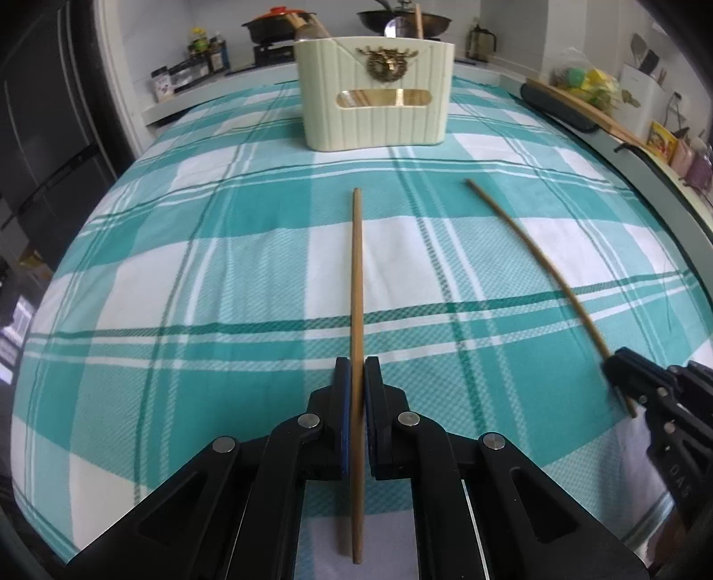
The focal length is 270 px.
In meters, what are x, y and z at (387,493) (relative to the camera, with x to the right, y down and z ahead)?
(0.014, 0.081, 0.092)

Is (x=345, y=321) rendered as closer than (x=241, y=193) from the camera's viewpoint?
Yes

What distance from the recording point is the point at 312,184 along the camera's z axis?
22.1cm

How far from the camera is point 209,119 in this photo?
407mm

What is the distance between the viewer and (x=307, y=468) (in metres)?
0.06

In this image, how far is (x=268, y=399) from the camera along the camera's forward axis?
0.390 feet

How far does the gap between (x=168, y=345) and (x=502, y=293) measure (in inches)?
7.99

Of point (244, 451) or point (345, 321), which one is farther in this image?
point (345, 321)

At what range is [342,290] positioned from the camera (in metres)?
0.15

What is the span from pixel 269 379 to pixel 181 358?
57mm

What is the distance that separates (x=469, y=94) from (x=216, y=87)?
0.62 m

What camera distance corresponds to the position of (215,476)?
0.05m

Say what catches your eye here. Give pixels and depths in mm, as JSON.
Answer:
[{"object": "holder", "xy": [374, 92], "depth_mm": 211}]

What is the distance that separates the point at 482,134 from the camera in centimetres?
29.8

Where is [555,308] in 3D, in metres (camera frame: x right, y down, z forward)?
(0.127, 0.009, 0.140)

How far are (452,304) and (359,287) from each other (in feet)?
0.17

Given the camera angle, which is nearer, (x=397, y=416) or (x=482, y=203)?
(x=397, y=416)

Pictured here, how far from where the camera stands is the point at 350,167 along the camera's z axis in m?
0.23
